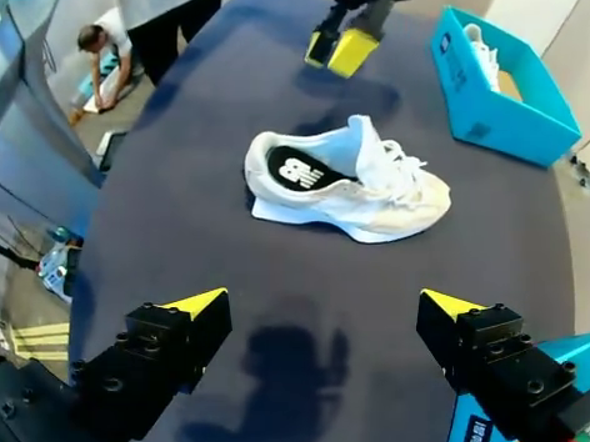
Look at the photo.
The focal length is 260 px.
### From the camera, how far is the spot at pixel x=354, y=416?
(A) 0.41 m
(B) 0.28 m
B

### What is the distance between the camera and the spot at pixel x=306, y=320?
(A) 0.14 m
(B) 0.09 m
(C) 0.33 m
(D) 0.21 m
C

### How far is the spot at pixel x=208, y=276 from me, looking through this camera?
(A) 0.70 m
(B) 0.35 m
(C) 0.99 m
(D) 0.49 m
B

